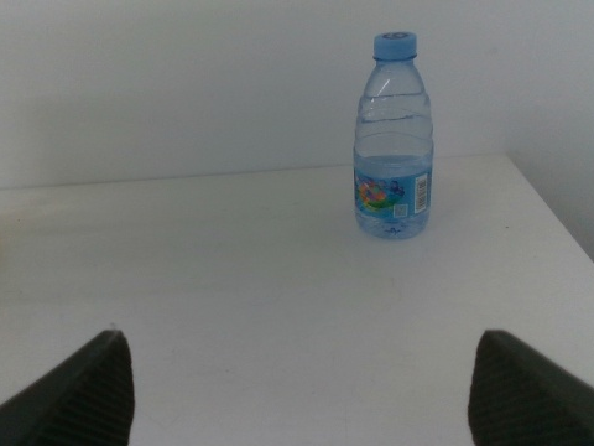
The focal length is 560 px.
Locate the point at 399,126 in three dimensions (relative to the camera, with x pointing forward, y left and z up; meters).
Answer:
(0.451, -0.081, 0.076)

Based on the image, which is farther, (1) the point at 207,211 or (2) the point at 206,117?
(2) the point at 206,117

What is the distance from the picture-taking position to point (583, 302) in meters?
0.400

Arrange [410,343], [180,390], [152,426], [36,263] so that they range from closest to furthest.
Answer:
[152,426] < [180,390] < [410,343] < [36,263]

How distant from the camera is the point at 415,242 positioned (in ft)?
1.593

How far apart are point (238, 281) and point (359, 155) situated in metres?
0.146

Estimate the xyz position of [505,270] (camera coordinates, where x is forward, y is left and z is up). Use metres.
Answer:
(0.441, -0.160, -0.037)

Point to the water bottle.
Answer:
(394,136)

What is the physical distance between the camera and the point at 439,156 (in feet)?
2.099

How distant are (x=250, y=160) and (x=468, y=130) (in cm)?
24.1

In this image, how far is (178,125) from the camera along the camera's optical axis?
0.615 meters

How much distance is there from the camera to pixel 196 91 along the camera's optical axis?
0.596 m

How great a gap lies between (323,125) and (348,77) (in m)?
0.058

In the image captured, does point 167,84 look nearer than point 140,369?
No

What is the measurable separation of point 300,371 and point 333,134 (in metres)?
0.333

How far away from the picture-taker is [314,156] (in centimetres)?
63.7

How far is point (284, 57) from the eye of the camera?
58.1 centimetres

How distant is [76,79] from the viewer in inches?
23.13
